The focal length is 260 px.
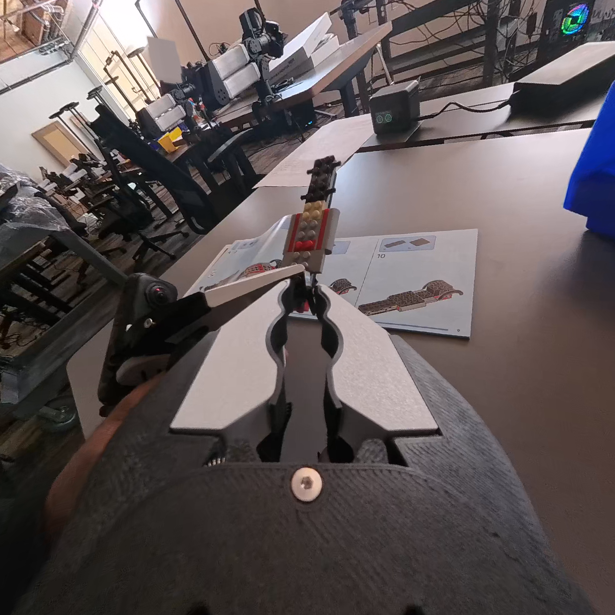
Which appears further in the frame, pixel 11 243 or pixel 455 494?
pixel 11 243

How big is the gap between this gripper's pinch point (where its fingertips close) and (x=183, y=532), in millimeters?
123

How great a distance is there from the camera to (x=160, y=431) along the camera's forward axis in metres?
0.063

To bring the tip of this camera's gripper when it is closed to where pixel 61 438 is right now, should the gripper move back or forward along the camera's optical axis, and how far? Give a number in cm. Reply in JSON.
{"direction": "forward", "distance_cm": 134.6}

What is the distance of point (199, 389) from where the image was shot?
7.3 centimetres

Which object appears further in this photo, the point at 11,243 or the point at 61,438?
the point at 61,438

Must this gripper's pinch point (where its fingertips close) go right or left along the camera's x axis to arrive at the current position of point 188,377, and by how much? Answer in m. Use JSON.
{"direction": "left", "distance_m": 0.034}

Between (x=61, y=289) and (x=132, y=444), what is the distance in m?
4.772

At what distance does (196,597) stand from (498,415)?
181 millimetres

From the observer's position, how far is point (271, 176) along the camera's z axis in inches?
22.66

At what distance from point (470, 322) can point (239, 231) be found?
0.390 metres

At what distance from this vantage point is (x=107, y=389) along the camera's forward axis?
19.6 centimetres

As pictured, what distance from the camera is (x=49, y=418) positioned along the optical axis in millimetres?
1461

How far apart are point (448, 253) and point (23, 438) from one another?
2.519 m

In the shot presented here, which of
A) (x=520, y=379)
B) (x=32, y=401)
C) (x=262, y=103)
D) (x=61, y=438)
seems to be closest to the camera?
(x=520, y=379)

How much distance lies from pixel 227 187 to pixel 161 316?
153.3 centimetres

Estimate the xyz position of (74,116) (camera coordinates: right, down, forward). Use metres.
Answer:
(-4.376, -3.593, 4.852)

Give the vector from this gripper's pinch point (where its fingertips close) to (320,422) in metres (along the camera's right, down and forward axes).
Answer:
(0.011, 0.102, 0.044)

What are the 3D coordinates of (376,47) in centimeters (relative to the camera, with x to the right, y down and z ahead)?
(35.1, -131.8, 130.6)

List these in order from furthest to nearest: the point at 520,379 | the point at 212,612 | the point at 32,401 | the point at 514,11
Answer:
the point at 514,11
the point at 32,401
the point at 520,379
the point at 212,612

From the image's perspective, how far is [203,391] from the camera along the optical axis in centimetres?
7.3

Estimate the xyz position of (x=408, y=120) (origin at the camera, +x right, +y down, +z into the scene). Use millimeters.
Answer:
(172, -317, 438)

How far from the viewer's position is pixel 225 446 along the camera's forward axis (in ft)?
0.205

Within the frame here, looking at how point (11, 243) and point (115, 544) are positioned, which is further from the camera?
point (11, 243)

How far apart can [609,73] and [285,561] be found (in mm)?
564

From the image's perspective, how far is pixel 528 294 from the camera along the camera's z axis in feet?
0.643

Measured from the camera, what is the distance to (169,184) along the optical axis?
1312mm
